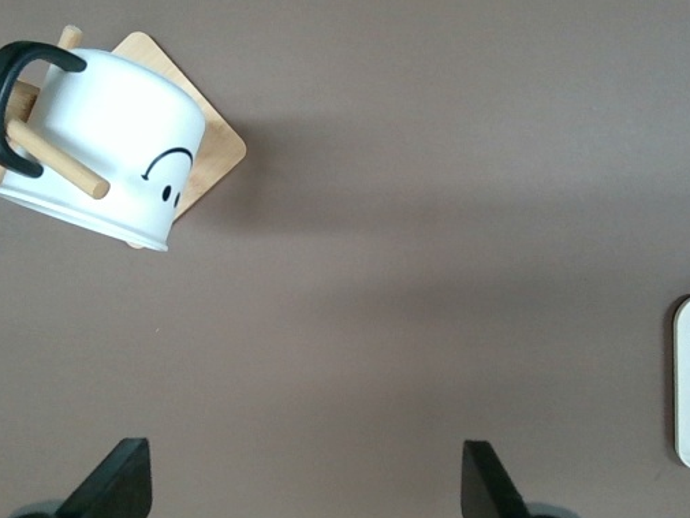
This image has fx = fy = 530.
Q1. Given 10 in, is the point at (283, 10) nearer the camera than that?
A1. no

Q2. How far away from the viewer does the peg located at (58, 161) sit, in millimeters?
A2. 229 mm

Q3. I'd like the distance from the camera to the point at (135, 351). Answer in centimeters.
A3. 57.2 cm

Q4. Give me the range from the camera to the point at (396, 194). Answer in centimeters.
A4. 57.6 cm

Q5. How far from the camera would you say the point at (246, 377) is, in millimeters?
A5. 587 mm

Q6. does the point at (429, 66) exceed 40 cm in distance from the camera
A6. yes

